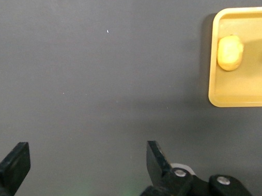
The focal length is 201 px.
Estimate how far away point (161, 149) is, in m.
0.62
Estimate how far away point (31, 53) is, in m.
0.58
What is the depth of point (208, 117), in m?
0.60
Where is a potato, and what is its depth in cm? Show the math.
Location: (230, 53)
Edges: (229, 71), (231, 35)
Apparent size = √((231 − 229)² + (71 − 35)²) = 36 px
Actual size ≈ 9.5 cm
Distance = focal length × actual size / apparent size = 201 × 9.5 / 36 = 53.0 cm
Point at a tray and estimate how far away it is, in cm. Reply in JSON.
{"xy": [240, 100], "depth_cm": 57.3}
